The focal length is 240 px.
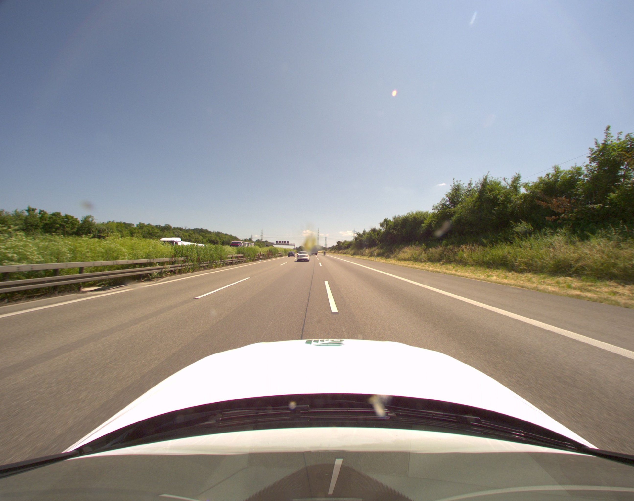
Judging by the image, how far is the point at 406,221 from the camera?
3866 centimetres

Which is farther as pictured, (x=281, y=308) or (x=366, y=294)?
(x=366, y=294)

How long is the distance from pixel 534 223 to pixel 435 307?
16.4 metres

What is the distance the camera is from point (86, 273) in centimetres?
954

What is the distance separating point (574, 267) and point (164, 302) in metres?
16.5

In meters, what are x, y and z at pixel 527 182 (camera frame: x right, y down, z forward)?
(14.90, -4.73, 17.17)

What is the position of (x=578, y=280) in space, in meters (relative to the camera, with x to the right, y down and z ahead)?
(10.73, 1.30, 9.90)

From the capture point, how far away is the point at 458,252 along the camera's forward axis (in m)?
20.3

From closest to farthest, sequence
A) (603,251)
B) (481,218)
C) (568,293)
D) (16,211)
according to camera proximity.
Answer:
(568,293)
(603,251)
(481,218)
(16,211)

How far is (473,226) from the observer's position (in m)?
22.9

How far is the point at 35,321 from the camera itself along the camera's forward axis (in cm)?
549

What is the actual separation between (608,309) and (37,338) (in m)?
12.4

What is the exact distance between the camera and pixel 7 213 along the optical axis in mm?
26891

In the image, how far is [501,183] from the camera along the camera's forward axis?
20.2 m

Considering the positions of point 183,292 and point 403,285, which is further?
point 403,285

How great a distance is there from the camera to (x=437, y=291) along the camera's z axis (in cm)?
859

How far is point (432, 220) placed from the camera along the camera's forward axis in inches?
1209

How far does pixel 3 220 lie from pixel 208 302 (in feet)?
124

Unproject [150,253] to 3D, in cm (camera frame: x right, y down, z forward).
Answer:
(-929, 21, 1288)

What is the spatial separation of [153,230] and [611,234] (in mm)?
64557

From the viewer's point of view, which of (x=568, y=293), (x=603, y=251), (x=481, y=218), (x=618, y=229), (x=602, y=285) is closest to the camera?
(x=568, y=293)

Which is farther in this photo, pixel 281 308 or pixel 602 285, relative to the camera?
pixel 602 285

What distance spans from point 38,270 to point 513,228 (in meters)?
24.7
